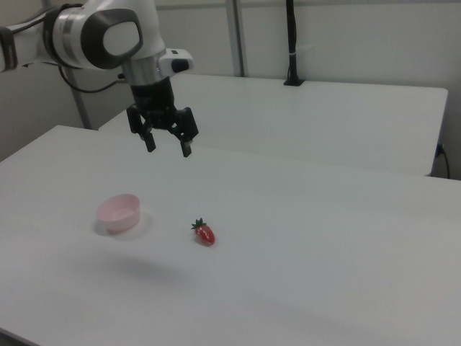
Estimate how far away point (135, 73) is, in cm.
77.4
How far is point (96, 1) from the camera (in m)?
0.681
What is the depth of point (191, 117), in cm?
84.2
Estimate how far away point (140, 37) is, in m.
0.722
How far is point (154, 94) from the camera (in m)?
0.803
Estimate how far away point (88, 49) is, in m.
0.664
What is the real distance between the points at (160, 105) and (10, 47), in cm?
26.2
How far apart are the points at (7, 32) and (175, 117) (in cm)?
31.8
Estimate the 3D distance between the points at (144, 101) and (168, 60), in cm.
8.8
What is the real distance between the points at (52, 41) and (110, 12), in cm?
10.8
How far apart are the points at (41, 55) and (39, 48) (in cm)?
1.2
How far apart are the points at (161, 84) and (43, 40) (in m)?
0.207
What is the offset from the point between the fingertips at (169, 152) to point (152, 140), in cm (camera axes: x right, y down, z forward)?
-3.8, -2.5, 1.2
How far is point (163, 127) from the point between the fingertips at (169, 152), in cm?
6.8
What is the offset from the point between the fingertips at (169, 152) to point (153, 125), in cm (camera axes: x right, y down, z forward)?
-2.6, -5.3, -4.1
